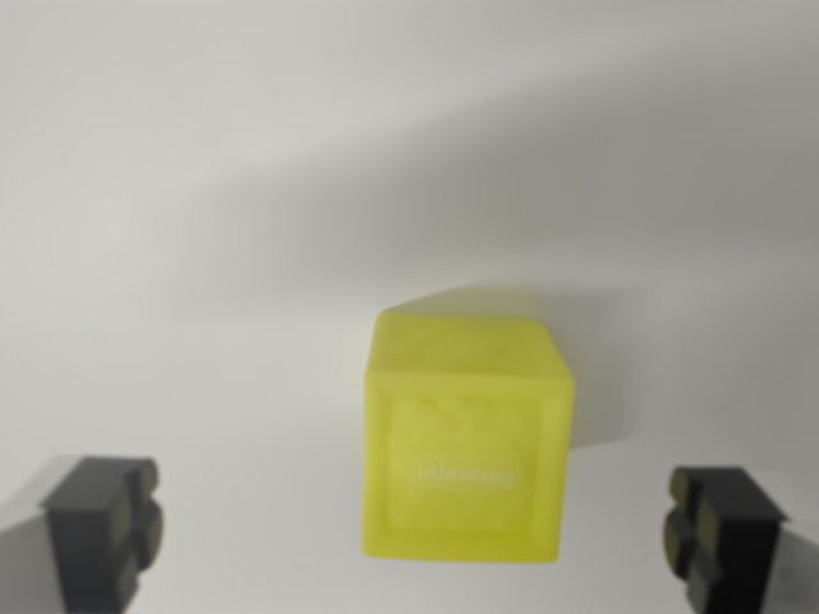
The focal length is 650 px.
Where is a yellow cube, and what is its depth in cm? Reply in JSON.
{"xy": [470, 395], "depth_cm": 16.7}
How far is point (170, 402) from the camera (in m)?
0.23
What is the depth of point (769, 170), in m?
0.20
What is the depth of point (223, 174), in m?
0.20
